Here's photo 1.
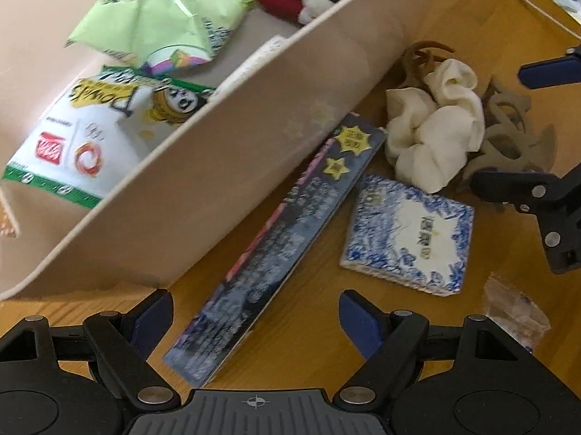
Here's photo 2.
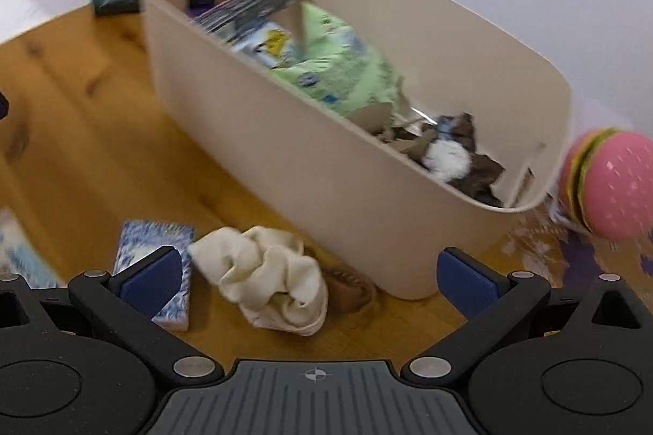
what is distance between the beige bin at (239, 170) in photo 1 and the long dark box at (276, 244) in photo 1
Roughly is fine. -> 5 cm.
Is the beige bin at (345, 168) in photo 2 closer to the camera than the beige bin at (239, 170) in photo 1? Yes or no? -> No.
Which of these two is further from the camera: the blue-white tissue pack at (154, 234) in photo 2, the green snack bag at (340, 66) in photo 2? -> The green snack bag.
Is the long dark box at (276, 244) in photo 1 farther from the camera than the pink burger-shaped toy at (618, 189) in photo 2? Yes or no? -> No.
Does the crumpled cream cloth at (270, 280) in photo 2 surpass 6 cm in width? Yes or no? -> Yes.
